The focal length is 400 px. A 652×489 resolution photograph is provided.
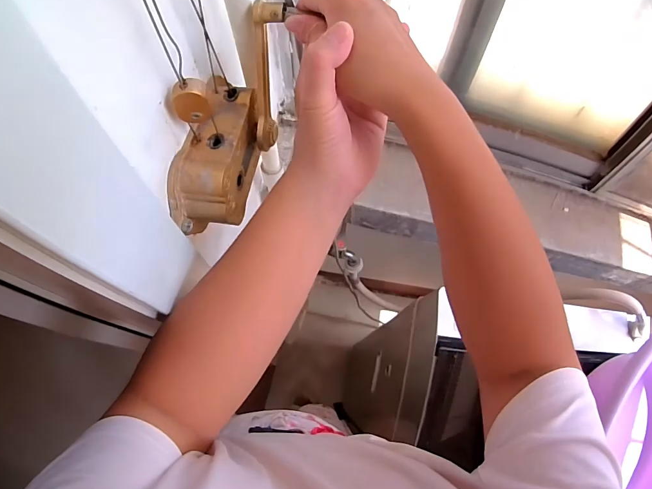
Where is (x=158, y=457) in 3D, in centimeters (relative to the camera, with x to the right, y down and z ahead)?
(-10.0, 13.7, 20.8)

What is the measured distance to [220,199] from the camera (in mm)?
269

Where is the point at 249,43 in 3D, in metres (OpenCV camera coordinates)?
(-0.055, -0.158, 0.278)

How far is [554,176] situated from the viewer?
2.005 feet

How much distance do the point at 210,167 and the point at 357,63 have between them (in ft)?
0.403

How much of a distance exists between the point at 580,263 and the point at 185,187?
2.245 feet

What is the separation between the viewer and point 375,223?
629 mm

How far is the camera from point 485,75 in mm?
521

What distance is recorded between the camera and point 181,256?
0.277 metres

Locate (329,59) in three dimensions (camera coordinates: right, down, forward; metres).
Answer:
(0.005, -0.107, 0.213)

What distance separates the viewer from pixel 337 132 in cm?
24.1

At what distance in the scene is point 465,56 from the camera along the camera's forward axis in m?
0.449

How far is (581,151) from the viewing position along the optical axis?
1.805ft

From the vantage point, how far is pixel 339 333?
138.5 centimetres
